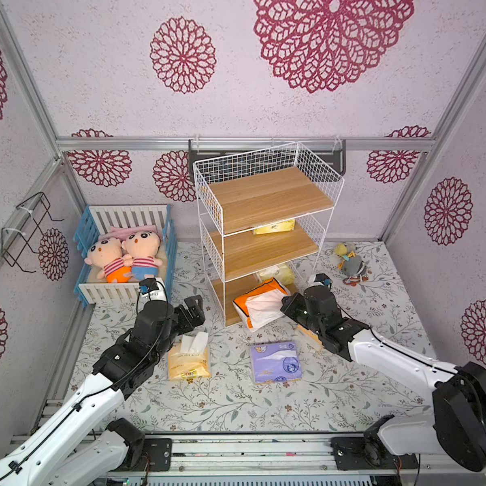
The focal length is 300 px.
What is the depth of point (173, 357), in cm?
87.1
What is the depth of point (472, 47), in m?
0.780
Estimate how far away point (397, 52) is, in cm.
78.5
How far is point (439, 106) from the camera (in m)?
0.889
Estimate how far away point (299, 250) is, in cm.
86.8
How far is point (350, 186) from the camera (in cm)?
110.7
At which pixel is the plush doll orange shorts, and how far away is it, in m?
(107, 254), 1.020 m
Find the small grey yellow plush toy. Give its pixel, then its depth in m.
(352, 265), 1.086 m
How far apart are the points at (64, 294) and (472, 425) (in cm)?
107.1
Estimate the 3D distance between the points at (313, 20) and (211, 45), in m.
0.254
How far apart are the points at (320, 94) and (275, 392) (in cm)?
86.0
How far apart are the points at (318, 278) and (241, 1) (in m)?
0.689
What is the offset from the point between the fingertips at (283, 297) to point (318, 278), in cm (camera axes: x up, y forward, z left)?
5.9, -8.2, -7.8
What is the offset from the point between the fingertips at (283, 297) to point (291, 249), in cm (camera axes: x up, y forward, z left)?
14.1, -1.7, -2.0
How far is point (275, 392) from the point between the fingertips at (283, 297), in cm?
27.1
